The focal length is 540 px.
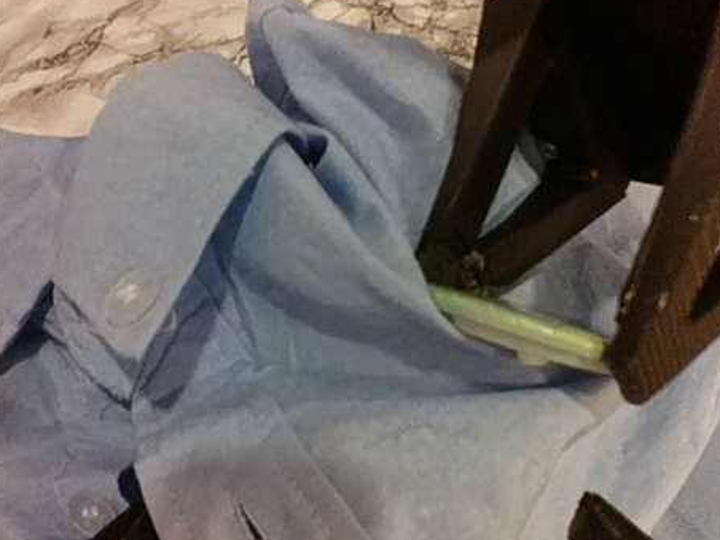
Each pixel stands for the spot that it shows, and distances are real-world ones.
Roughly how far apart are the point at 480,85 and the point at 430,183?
25mm

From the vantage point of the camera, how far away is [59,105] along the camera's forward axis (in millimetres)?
191

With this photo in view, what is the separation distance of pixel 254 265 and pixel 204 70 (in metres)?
0.04

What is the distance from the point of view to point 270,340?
0.11 m

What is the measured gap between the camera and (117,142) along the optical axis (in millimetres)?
107

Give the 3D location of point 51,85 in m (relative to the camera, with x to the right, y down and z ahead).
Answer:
(-0.129, -0.076, 0.193)

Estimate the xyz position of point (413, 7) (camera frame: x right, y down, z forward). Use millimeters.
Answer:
(31, -153, 291)

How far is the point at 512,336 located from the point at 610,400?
0.03 m

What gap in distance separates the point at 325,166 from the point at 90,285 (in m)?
0.05

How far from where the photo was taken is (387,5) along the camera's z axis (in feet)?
0.93

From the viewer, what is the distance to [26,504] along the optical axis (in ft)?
0.35

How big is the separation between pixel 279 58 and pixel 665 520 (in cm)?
23.9

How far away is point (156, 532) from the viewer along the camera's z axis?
0.08 metres

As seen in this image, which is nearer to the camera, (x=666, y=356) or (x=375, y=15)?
(x=666, y=356)

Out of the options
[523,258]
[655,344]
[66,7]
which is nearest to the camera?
[655,344]

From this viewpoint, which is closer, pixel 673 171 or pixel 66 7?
pixel 673 171

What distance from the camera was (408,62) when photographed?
0.373ft

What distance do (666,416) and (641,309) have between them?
0.564 feet

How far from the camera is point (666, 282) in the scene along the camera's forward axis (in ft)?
0.22

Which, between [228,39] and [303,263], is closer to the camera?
[303,263]

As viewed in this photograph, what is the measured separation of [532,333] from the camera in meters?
0.08

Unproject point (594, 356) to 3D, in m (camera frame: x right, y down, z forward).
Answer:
(0.035, 0.013, 0.075)

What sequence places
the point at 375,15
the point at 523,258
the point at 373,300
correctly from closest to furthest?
the point at 373,300
the point at 523,258
the point at 375,15
